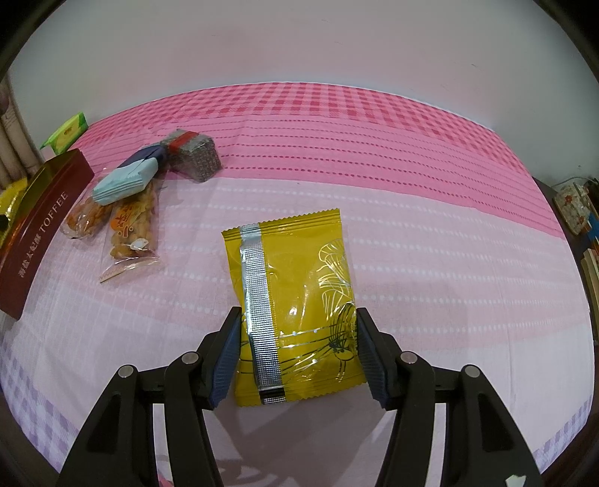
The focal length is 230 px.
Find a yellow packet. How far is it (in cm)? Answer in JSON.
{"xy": [288, 266], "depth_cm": 11.6}
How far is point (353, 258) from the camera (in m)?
0.15
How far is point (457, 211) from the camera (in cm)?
17.2
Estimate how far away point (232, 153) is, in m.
0.21
